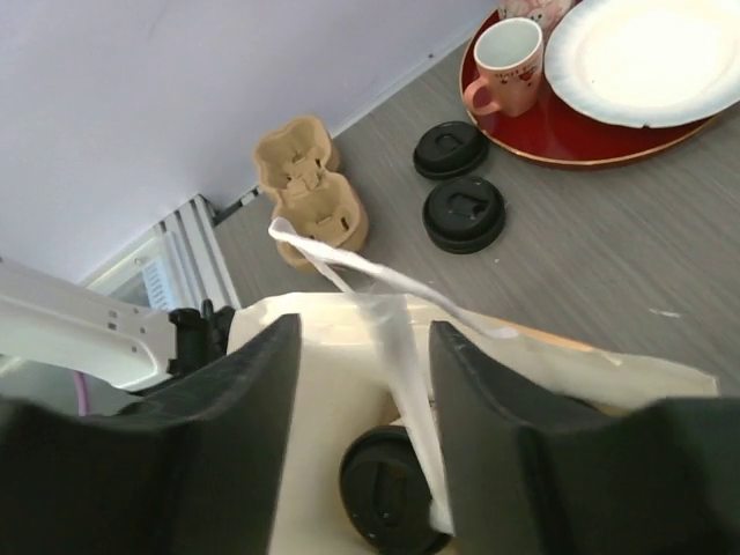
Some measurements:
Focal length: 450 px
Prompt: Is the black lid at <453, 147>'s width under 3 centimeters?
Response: No.

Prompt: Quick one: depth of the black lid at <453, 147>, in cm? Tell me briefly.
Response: Seen from the camera, the black lid at <453, 147> lies at a depth of 51.9 centimeters.

